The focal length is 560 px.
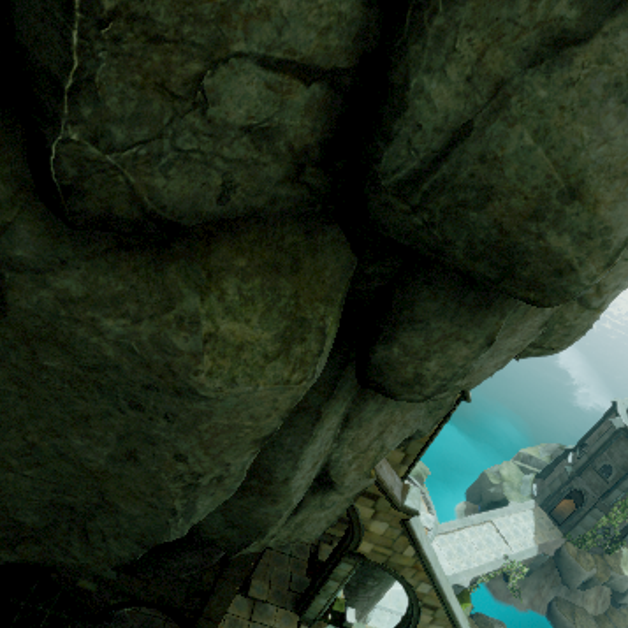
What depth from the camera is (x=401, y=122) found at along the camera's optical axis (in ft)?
11.8

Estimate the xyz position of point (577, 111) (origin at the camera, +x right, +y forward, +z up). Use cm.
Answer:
(159, 347, 119)

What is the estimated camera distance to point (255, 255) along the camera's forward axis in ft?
13.5

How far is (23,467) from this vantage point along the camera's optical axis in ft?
17.7

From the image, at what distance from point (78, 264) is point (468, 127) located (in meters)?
2.62

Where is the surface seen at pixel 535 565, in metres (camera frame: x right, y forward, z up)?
(16.81, 39.91, -19.07)

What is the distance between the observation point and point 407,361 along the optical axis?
5.22 m

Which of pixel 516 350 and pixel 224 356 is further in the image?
pixel 516 350

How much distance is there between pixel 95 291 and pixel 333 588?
1799 cm

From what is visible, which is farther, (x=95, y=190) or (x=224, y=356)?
(x=224, y=356)

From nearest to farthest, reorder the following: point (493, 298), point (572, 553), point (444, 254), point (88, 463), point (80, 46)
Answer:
point (80, 46)
point (444, 254)
point (493, 298)
point (88, 463)
point (572, 553)

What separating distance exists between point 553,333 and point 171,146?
518 cm

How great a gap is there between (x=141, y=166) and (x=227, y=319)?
3.91 feet

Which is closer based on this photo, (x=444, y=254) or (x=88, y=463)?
(x=444, y=254)

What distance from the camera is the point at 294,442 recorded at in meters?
6.77

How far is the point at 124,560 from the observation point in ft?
20.9

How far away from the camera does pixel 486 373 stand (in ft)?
18.7

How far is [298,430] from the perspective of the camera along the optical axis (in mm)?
6676

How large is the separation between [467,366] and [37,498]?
463cm

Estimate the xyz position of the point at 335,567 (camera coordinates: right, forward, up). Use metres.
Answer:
(0.73, 18.17, -8.62)

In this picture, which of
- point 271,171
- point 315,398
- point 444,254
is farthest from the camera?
point 315,398

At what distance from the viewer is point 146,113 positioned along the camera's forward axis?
318cm

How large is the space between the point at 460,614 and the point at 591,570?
26.8 meters
